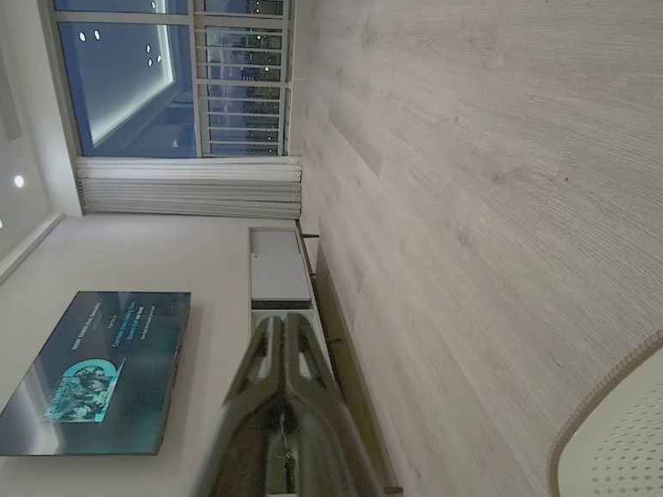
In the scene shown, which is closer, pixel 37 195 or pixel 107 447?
pixel 107 447

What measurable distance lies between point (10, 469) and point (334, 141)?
228.6 centimetres

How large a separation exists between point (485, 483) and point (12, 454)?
1.707m

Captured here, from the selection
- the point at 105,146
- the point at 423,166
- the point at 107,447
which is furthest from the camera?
the point at 105,146

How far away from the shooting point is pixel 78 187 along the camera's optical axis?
3778 millimetres

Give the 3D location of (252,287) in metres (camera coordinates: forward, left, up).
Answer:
(2.264, 0.423, -0.217)

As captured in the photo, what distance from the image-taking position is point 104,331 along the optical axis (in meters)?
2.210

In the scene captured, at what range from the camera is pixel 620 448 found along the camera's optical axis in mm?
498

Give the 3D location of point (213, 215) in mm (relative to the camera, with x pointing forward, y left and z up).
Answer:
(3992, 1125, 312)

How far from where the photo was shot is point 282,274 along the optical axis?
95.09 inches

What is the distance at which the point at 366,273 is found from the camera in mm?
1881

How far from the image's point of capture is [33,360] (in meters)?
2.094

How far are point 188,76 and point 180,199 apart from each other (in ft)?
3.815

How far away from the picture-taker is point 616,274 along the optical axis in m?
0.633

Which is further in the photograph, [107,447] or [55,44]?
[55,44]

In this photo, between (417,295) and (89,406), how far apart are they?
59.08 inches

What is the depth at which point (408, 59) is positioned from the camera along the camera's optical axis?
56.49 inches
